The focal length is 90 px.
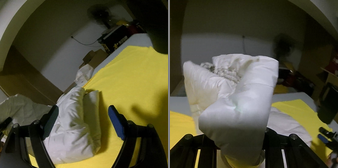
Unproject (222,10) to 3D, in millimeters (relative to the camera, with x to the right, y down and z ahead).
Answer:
(-555, -1468, 1333)

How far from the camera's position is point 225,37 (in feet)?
5.333

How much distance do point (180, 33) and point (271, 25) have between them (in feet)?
6.053

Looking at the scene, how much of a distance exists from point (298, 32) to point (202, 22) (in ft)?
7.551

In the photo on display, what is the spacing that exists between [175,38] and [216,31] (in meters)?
0.810

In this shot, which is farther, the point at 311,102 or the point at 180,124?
the point at 311,102

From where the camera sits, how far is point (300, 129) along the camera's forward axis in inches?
11.54

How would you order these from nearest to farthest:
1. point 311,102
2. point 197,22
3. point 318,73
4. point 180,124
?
point 180,124, point 311,102, point 197,22, point 318,73

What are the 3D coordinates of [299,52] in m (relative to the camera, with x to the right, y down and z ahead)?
(1.303, -0.902, 2.320)

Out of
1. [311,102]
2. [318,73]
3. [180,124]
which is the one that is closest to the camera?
[180,124]

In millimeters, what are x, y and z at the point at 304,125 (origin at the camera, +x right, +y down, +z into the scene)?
(296, 227, 436)

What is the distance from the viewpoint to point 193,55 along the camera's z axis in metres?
1.549

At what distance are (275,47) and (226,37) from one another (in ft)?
3.650

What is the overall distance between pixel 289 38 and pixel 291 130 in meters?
2.161

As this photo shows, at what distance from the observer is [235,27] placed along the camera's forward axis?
1.591 m

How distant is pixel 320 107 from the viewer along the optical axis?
1.895 ft

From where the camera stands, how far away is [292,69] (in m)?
1.885

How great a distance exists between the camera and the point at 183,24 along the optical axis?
1.160 metres

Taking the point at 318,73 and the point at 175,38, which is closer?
the point at 175,38

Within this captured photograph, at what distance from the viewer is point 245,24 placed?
5.340 feet

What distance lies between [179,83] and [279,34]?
7.602 ft

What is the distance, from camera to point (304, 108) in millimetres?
591

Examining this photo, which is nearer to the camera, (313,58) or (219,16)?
(219,16)
